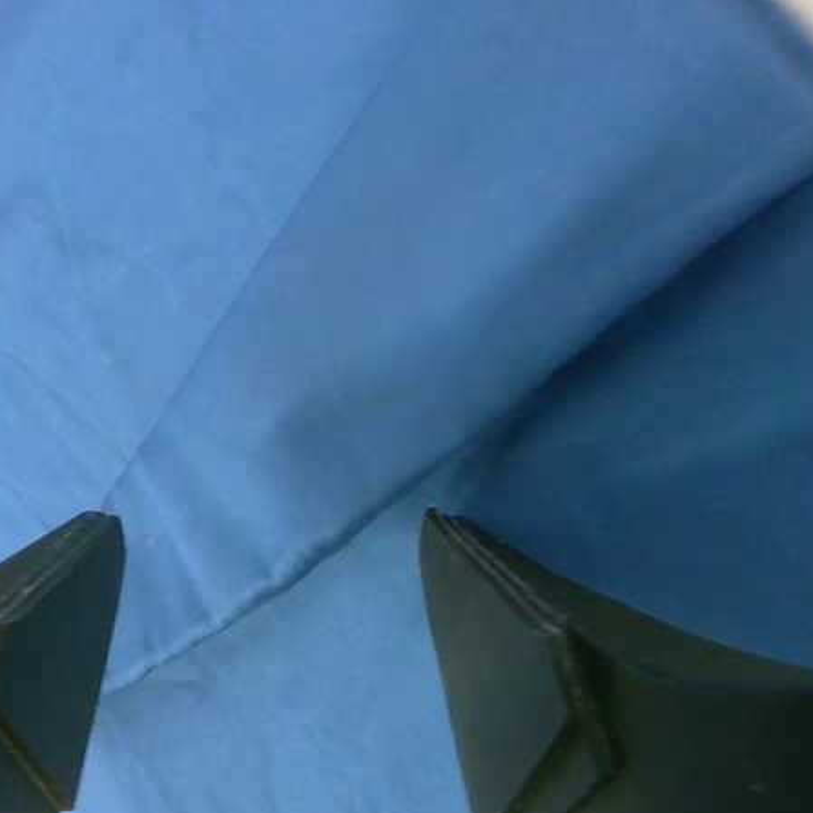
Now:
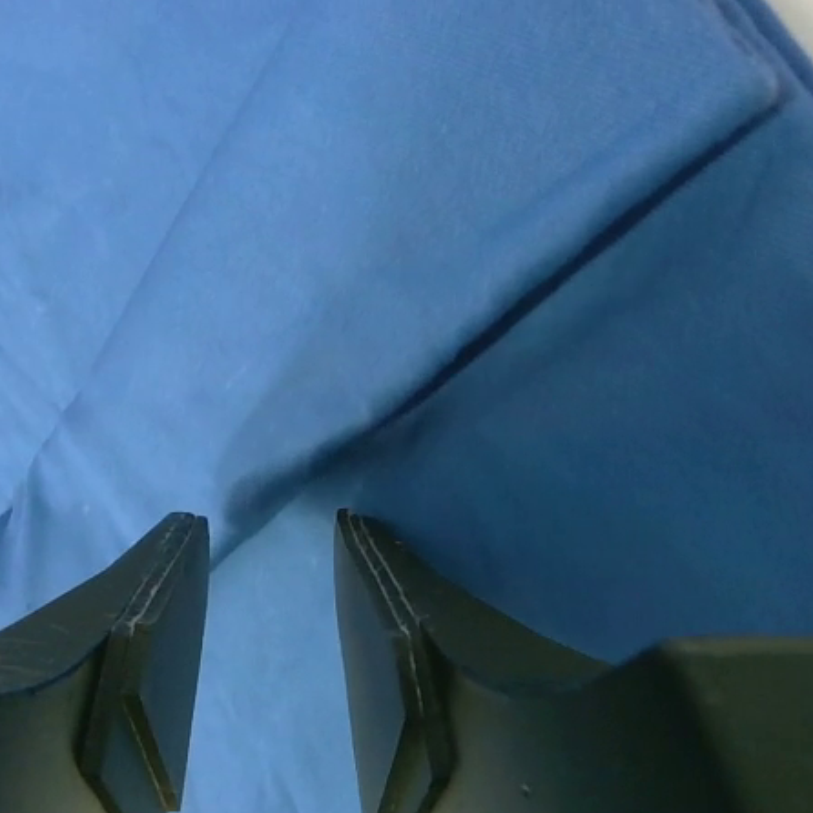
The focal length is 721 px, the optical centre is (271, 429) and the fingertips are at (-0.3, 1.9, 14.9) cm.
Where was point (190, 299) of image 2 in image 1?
[277, 331]
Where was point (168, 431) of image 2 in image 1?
[252, 459]
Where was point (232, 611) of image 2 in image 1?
[318, 634]
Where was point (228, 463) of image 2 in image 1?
[312, 488]
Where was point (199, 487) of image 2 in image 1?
[279, 511]
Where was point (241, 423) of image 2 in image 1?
[329, 452]
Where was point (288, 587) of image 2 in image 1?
[376, 607]
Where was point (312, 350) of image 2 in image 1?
[402, 379]
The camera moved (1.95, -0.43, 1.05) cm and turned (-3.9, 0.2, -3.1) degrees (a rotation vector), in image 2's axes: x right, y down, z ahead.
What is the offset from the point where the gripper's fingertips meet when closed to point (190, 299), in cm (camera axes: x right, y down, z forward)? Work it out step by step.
Match in image 1: (277, 331)
Lens distortion: small
With the camera's turn undone = (277, 331) rotated by (3.9, -0.2, 3.1) degrees = (281, 281)
Disparity in x = 281 - 190 = 91 px
Pixels from centre = 281 - 271 = 10 px
Depth = (focal length × move right - pixels from centre × move ahead) / disparity = (721 × 1.95 - 10 × 1.05) / 91 = (1405.95 - 10.5) / 91 = 1395.45 / 91 = 15.3 cm
Right of the camera = (x - centre x) × depth / focal length = (190 - 271) × 15.3 / 721 = -1.7 cm
Down from the camera = (y - centre y) × depth / focal length = (299 - 429) × 15.3 / 721 = -2.8 cm
Offset = (right, down, depth) - fingertips = (-1.7, -2.8, 15.3) - (-0.3, 1.9, 14.9) = (-1.4, -4.7, 0.4) cm
Between the fingers? no
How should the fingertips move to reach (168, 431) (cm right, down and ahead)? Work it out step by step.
Match in image 1: (252, 459)
Lens distortion: small
With the camera's turn undone = (252, 459) rotated by (3.9, -0.2, 3.1) degrees = (249, 409)
Disparity in x = 249 - 168 = 81 px
Pixels from centre = 249 - 271 = -22 px
Depth = (focal length × move right - pixels from centre × move ahead) / disparity = (721 × 1.95 - (-22) × 1.05) / 81 = (1405.95 - (-23.1)) / 81 = 1429.05 / 81 = 17.6 cm
Right of the camera = (x - centre x) × depth / focal length = (168 - 271) × 17.6 / 721 = -2.5 cm
Down from the camera = (y - centre y) × depth / focal length = (431 - 429) × 17.6 / 721 = 0.0 cm
Offset = (right, down, depth) - fingertips = (-2.5, 0.0, 17.6) - (-0.3, 1.9, 14.9) = (-2.2, -1.9, 2.7) cm
Between the fingers? no
